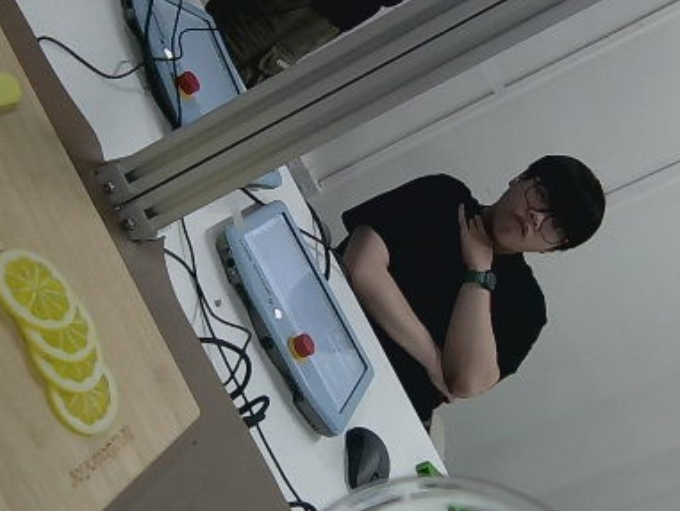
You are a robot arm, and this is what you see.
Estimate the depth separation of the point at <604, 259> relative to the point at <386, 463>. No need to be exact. About 136 centimeters.
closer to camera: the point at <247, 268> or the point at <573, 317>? The point at <247, 268>.
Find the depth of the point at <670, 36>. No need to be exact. About 228 centimeters.
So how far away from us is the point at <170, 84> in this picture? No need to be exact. About 103 centimeters.
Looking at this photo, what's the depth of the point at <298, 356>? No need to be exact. About 102 centimeters.
